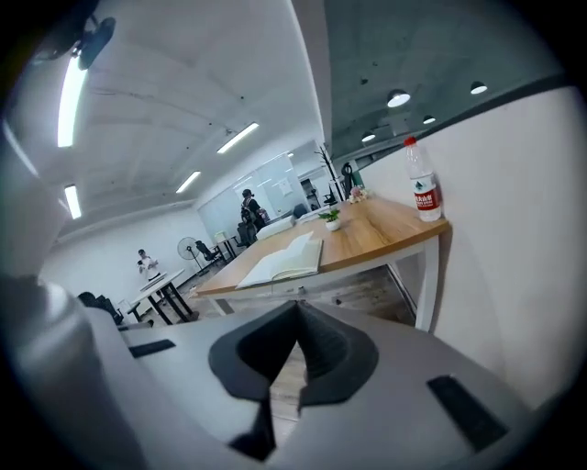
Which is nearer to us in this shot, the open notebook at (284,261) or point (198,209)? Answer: I'd say the open notebook at (284,261).
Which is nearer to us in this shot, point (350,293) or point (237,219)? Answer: I'd say point (350,293).
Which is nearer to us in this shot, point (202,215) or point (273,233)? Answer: I'd say point (273,233).
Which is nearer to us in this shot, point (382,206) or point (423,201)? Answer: I'd say point (423,201).
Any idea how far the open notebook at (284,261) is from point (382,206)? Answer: It's about 20.1 inches.
